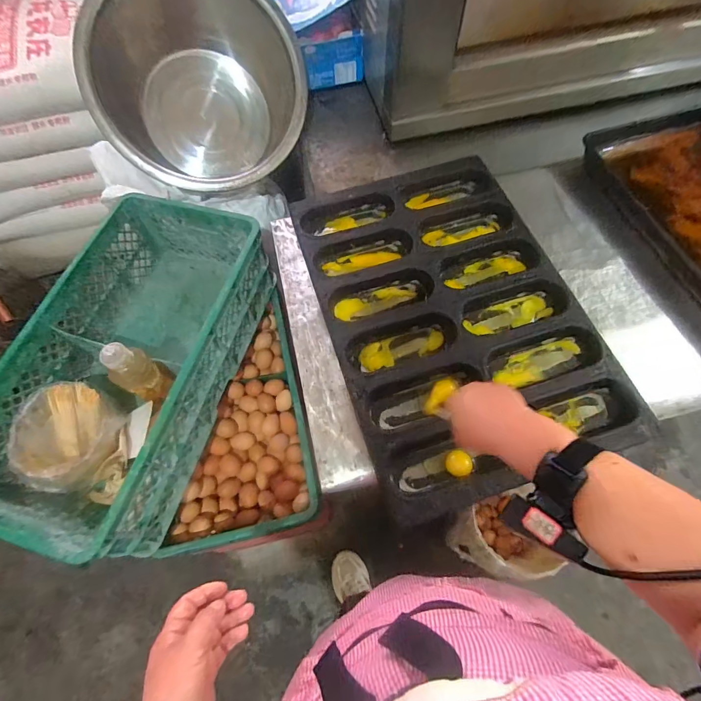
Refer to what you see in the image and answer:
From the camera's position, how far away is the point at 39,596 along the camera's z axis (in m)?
1.184

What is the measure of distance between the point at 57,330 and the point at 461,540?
1.040m

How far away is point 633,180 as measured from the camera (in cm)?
81.7

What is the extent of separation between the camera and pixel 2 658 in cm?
111.5

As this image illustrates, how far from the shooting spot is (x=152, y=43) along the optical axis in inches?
31.81

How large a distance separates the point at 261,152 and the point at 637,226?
90.7 cm

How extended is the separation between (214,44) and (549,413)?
3.313ft

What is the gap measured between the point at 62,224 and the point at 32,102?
1.689ft

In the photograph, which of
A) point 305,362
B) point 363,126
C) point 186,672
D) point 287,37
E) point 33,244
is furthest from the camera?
point 33,244

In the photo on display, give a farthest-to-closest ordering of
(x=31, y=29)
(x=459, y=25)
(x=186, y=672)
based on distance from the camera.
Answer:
1. (x=31, y=29)
2. (x=459, y=25)
3. (x=186, y=672)

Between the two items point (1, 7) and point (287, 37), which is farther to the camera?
point (1, 7)

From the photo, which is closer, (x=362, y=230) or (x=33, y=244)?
(x=362, y=230)

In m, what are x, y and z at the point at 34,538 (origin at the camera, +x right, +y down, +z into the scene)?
(-0.457, 0.271, 0.565)

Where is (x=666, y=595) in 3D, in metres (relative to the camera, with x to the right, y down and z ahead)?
(0.232, 0.180, 0.286)

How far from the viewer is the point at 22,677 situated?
1.076m

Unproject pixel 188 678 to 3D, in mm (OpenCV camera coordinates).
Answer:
(-138, 278, 332)

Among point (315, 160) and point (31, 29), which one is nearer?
point (315, 160)

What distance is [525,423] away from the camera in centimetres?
38.3

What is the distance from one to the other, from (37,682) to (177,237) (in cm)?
124.0

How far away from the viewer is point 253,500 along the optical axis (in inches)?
33.75

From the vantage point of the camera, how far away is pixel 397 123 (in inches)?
33.48

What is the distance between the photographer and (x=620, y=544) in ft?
0.995

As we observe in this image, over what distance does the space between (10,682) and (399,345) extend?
56.25 inches
